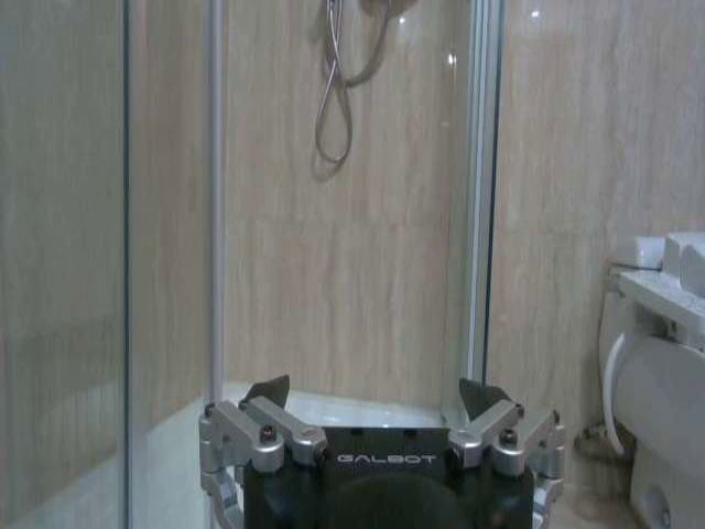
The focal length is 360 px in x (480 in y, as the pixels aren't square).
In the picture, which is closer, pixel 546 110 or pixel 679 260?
pixel 679 260

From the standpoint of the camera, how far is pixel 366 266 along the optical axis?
1195mm

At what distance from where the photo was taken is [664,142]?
1.059 meters

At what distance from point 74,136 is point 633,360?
115.3cm

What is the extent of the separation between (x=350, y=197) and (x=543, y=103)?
25.18 inches

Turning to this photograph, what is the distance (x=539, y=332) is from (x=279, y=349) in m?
0.849

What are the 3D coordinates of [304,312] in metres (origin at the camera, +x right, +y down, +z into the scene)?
(-0.185, 0.117, 1.229)

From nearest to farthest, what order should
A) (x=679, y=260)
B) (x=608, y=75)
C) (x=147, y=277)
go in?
(x=147, y=277) → (x=679, y=260) → (x=608, y=75)

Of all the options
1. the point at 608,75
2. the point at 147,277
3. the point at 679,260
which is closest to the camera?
the point at 147,277

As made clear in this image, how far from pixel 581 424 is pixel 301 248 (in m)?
0.979

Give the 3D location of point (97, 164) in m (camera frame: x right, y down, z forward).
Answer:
(-0.336, -0.098, 0.458)

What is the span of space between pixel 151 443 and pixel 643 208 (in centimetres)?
130.5

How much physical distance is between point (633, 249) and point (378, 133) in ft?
2.495

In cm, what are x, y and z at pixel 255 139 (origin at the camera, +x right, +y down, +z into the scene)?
(-36.3, -33.3, 125.3)

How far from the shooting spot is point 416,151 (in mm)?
1167

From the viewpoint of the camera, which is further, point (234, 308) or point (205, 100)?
point (234, 308)

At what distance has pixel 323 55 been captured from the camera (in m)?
1.213

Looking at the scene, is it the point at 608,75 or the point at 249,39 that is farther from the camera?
the point at 249,39

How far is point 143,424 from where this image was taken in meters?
0.452

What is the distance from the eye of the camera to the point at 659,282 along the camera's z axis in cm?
80.8

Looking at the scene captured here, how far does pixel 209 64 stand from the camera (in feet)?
1.467

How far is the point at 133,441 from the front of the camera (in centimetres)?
45.5

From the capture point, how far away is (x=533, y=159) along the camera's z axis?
111.6 cm
